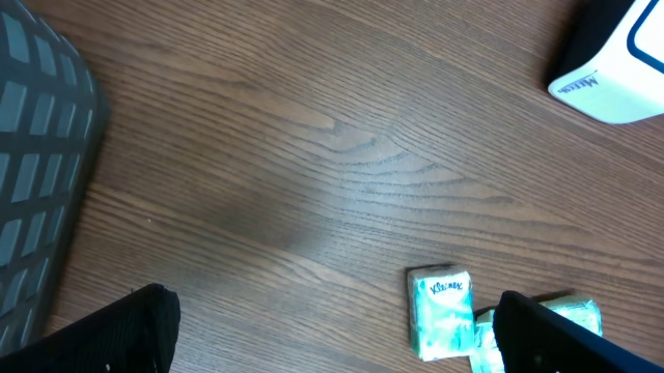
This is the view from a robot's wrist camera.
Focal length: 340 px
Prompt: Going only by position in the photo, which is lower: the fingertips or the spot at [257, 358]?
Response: The spot at [257, 358] is lower in the photo.

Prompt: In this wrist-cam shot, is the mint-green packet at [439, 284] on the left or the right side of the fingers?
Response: The answer is right.

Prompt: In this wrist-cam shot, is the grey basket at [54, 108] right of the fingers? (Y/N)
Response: N.

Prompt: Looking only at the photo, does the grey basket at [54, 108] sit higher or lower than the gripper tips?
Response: The grey basket at [54, 108] is higher in the photo.

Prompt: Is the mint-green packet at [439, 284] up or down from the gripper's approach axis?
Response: Go down.

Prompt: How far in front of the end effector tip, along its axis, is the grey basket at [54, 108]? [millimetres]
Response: About 113 mm.

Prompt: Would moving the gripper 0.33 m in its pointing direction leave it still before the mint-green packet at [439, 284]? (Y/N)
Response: N.

